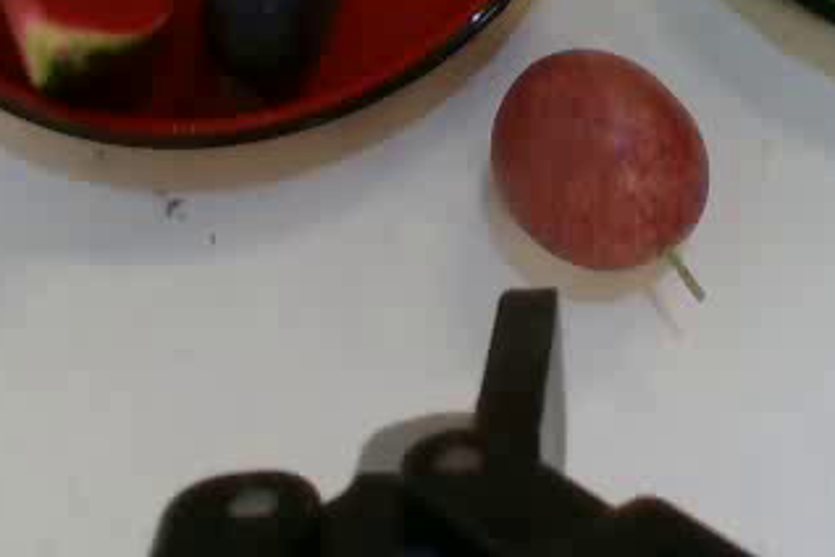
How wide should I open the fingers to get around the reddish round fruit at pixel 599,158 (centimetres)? I'd estimate 6.5 centimetres.
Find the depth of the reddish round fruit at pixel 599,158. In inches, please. Its depth is about 17.2 inches.
